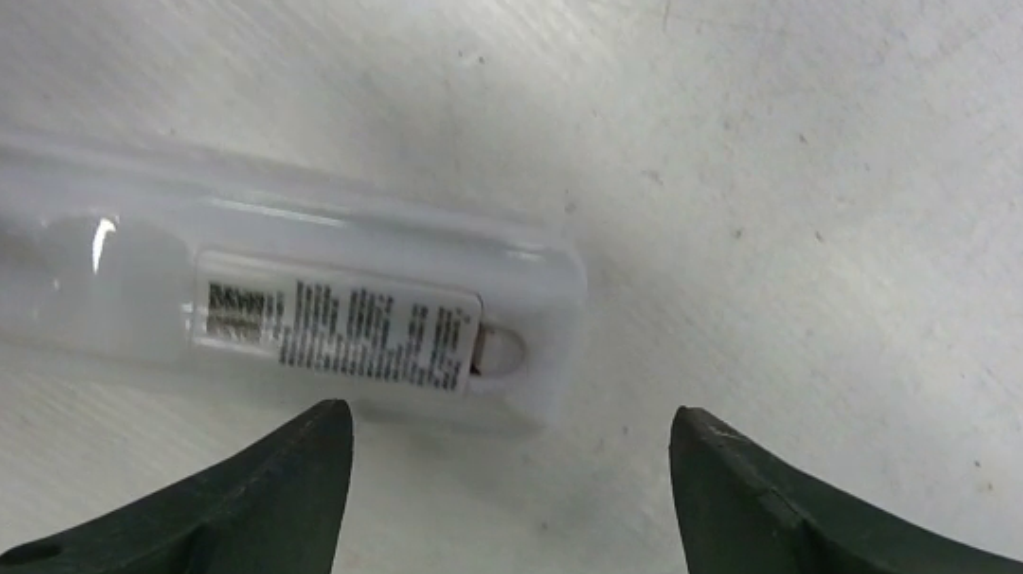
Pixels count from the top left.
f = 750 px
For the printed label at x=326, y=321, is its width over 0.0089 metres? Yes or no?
yes
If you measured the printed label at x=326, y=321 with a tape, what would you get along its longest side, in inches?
About 2.2 inches.
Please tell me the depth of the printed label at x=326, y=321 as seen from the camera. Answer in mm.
Its depth is about 149 millimetres.
